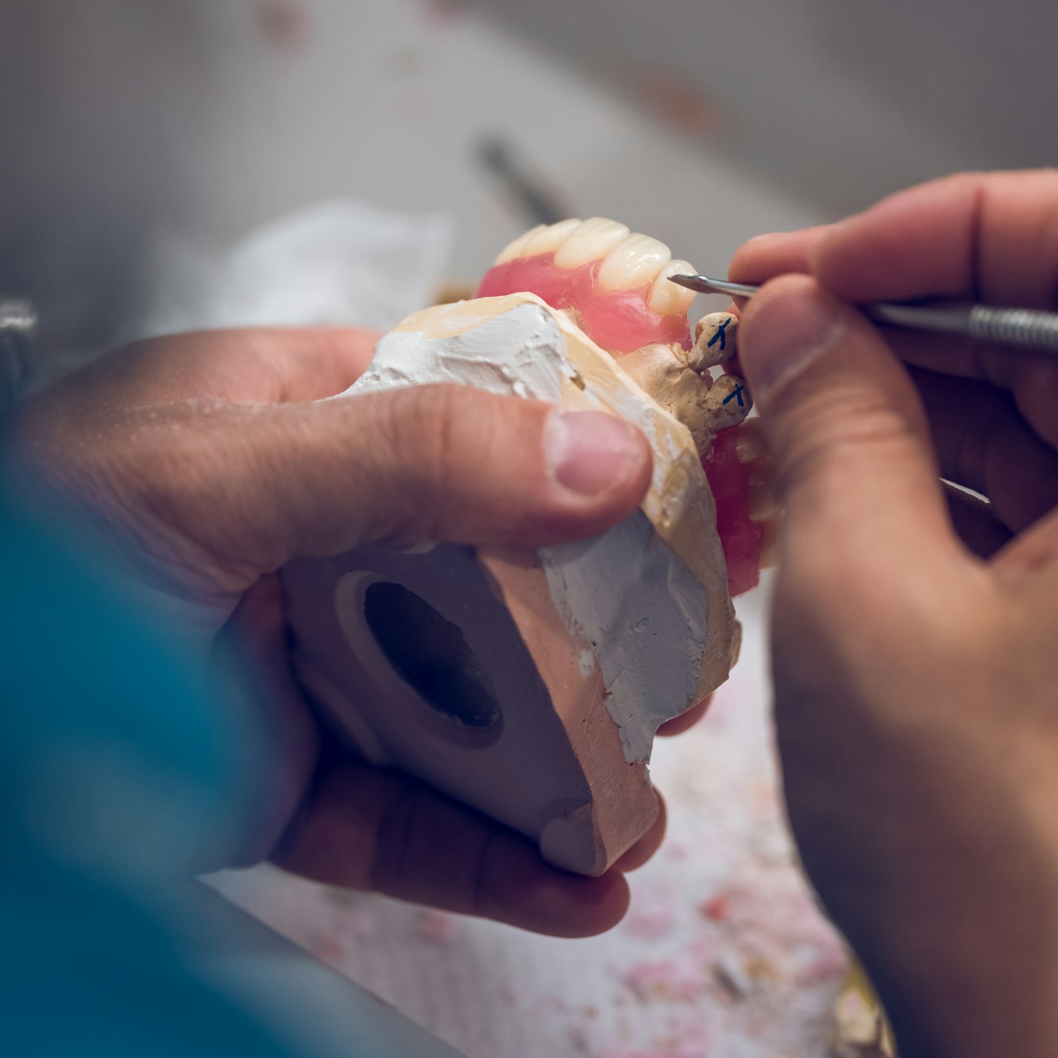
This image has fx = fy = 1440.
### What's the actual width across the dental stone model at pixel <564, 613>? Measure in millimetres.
The dental stone model at pixel <564, 613>: about 64 mm.

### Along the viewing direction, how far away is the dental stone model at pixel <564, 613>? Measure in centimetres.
The dental stone model at pixel <564, 613> sits about 20.2 cm away.

